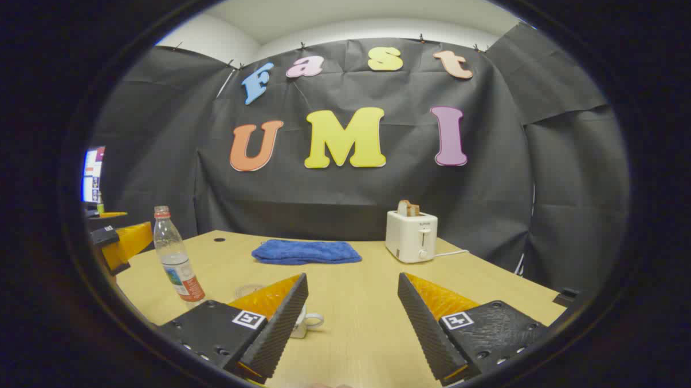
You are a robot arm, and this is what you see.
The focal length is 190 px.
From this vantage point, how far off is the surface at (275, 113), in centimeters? Roughly 86.5 centimeters
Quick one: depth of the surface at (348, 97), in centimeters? Roughly 80.0 centimeters
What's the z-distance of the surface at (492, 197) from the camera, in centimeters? Roughly 61.6 centimeters
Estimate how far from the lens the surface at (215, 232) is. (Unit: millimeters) Roughly 765 millimeters
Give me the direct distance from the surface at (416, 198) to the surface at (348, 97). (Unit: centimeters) Roughly 64.4 centimeters
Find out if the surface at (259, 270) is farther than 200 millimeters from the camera Yes
